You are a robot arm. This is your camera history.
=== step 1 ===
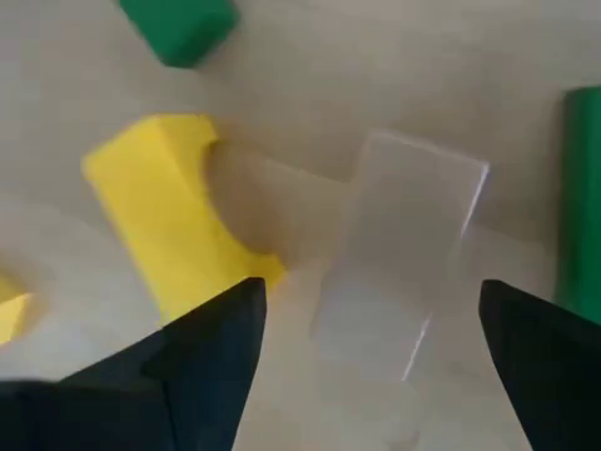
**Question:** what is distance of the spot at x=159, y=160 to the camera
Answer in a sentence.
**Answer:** The spot at x=159, y=160 sits about 117 mm away.

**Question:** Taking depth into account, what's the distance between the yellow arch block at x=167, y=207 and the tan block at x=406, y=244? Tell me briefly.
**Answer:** 68 mm or so.

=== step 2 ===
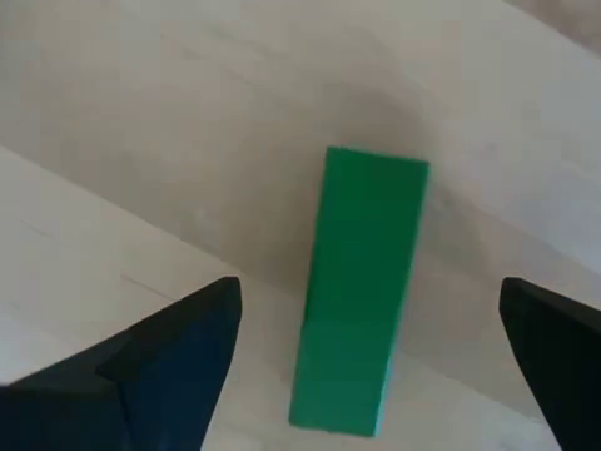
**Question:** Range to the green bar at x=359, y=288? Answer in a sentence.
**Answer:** It's roughly 98 mm from the lens.

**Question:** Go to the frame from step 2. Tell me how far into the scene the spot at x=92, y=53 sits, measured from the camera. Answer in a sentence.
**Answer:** It's roughly 112 mm from the lens.

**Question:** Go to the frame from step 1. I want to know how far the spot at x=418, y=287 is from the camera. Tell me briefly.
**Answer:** Roughly 106 mm from the viewpoint.

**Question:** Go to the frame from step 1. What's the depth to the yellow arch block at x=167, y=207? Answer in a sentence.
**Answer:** I'd say 120 mm.

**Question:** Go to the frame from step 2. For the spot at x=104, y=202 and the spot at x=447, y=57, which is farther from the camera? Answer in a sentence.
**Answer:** It's the spot at x=104, y=202.

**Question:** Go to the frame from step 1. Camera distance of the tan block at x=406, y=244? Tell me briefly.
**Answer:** About 105 mm.

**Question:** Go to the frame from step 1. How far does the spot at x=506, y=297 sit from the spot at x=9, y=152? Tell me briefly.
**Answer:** Around 197 mm, point to point.

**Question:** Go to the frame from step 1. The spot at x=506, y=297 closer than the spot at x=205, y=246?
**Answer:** Yes

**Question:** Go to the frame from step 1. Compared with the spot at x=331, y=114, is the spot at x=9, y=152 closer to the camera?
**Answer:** No

